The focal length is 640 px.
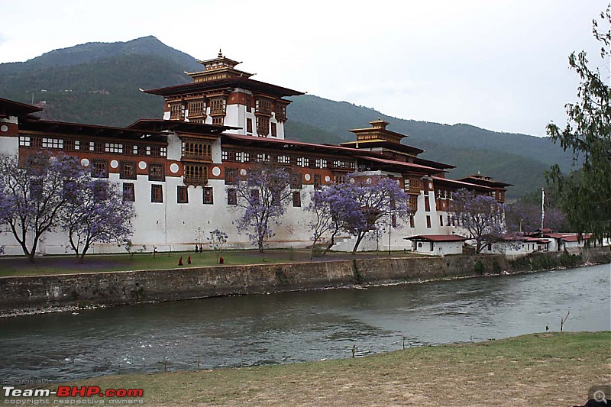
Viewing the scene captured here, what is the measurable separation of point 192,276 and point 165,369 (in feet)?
70.9

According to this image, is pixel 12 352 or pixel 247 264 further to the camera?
pixel 247 264

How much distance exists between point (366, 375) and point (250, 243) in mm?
45139

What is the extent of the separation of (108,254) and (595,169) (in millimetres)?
38673

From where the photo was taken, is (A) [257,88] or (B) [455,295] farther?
(A) [257,88]

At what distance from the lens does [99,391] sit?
57.8 feet

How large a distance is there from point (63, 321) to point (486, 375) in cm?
2501

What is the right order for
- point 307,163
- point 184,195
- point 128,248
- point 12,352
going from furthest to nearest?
1. point 307,163
2. point 184,195
3. point 128,248
4. point 12,352

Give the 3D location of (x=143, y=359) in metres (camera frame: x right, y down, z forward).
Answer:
(-6.42, 6.17, 25.22)

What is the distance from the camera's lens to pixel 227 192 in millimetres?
61062

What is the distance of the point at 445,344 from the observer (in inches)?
1029

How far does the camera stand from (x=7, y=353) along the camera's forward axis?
85.9 feet

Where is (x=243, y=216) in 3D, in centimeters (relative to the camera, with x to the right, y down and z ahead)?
(-600, 125, 6141)

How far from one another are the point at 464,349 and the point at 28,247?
1468 inches

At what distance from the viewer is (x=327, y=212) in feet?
203

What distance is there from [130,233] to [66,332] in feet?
63.6

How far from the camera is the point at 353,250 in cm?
6400

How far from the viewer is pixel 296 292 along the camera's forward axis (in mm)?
48094

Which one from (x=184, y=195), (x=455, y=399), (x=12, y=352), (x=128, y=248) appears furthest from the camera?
(x=184, y=195)

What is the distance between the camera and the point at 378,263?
56000mm

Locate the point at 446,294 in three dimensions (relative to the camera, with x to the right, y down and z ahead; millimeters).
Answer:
(10645, 6866, 48125)

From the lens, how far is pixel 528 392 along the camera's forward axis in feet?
46.6

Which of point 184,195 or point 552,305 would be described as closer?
point 552,305
